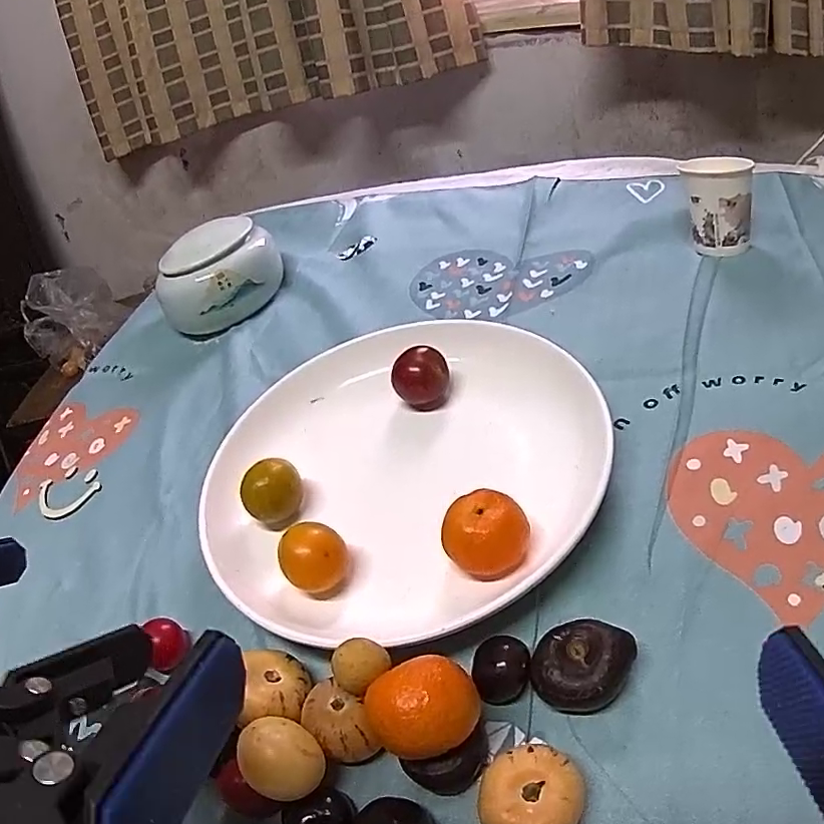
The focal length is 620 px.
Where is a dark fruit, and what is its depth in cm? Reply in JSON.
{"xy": [582, 662], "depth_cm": 26.4}
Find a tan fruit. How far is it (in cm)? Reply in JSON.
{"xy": [276, 757], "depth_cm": 21.9}
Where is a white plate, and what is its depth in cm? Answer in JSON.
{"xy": [521, 426], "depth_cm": 39.1}
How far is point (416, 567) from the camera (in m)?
0.331
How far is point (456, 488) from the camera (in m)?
0.365
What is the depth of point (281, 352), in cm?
51.1
